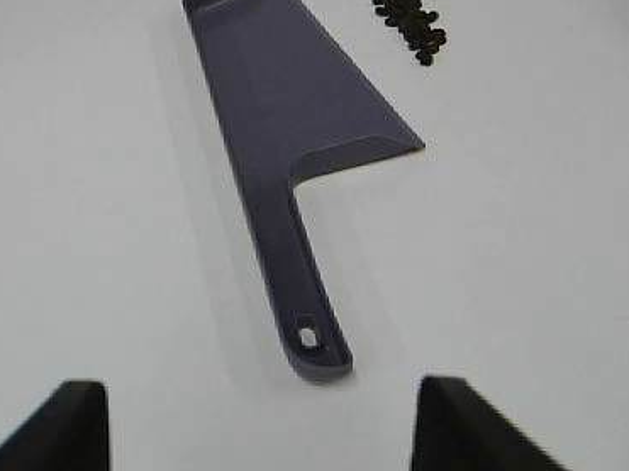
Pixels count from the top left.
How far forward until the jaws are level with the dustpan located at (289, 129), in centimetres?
40.9 cm
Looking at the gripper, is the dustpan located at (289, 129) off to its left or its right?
right
